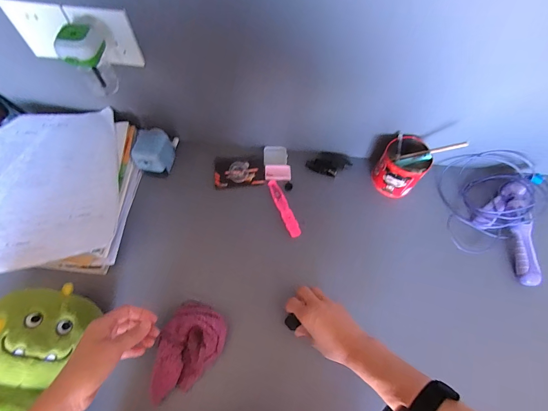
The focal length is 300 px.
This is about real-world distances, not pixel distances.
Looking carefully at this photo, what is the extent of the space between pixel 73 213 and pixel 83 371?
282mm

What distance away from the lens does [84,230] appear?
0.500 m

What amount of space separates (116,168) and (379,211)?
536mm

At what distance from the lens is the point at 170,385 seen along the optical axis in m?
0.445

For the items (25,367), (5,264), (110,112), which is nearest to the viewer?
(25,367)

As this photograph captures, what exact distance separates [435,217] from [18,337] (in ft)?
2.337

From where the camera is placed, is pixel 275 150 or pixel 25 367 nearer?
pixel 25 367

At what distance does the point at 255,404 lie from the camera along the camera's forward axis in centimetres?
50.5

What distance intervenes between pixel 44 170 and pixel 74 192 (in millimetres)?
77

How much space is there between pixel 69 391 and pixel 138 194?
0.378 metres

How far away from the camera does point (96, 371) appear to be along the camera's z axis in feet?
1.071

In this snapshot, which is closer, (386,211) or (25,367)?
(25,367)

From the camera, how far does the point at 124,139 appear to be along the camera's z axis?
1.921ft

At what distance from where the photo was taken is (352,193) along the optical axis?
2.131 ft

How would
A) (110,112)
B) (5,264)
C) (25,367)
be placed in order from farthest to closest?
(110,112), (5,264), (25,367)

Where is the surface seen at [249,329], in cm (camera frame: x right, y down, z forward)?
(-4.4, 22.6, 54.2)

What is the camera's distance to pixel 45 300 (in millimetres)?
420

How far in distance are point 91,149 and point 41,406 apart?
42.2cm

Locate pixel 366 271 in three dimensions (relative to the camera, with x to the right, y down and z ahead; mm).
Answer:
(208, 149, 666)

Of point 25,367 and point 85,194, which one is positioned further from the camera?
point 85,194

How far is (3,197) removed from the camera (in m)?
0.512

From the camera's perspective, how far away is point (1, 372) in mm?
373

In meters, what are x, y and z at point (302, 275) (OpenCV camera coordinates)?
(0.055, 0.137, 0.581)
